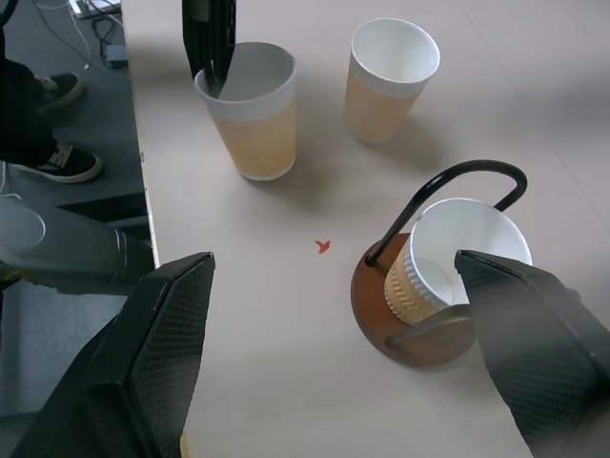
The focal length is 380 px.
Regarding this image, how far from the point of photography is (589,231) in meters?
0.339

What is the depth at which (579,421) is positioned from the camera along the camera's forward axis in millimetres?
61

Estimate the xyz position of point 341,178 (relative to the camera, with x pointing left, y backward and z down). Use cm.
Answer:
(-3.7, -34.1, -4.5)

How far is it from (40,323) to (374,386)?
102.3cm

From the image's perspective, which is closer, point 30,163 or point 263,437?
point 263,437

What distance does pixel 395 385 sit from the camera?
27.3cm

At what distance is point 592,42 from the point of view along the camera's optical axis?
44.2cm

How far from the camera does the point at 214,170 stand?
1.090 ft

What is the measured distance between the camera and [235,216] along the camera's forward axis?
12.47 inches

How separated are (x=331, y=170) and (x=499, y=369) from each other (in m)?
0.278

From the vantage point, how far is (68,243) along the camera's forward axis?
1.403ft

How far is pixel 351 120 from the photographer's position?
348 millimetres

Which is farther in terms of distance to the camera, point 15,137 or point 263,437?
point 15,137

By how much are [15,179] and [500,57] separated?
1266 mm

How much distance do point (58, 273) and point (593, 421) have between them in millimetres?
482

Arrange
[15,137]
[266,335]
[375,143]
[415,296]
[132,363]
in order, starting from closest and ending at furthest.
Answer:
[132,363], [415,296], [266,335], [375,143], [15,137]

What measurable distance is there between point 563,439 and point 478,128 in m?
0.369

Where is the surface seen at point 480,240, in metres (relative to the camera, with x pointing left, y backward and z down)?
(-0.114, -0.238, 0.007)

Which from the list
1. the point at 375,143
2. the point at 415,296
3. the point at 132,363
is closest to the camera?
the point at 132,363

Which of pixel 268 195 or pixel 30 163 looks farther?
pixel 30 163

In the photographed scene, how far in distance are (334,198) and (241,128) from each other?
0.111m

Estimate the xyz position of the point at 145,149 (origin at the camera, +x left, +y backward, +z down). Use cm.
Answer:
(13.7, -33.2, -7.1)

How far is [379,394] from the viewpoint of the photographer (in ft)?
0.884
